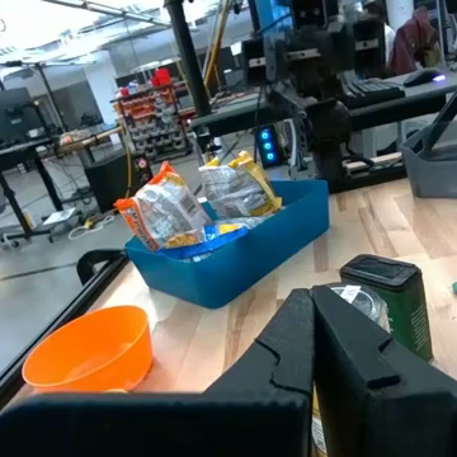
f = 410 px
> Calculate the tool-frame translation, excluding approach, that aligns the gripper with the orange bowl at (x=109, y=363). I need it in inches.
You'd move 5.9 in to the left and 6.8 in down.
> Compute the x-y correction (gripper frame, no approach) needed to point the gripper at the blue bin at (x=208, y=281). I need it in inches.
The in-plane displacement from the gripper axis to the blue bin at (x=208, y=281) amounts to 3.2 in to the left and 6.1 in down.
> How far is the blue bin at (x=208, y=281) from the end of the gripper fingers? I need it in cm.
36.7 cm, roughly.
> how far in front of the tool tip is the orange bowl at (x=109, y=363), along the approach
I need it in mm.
Around 197 mm forward.
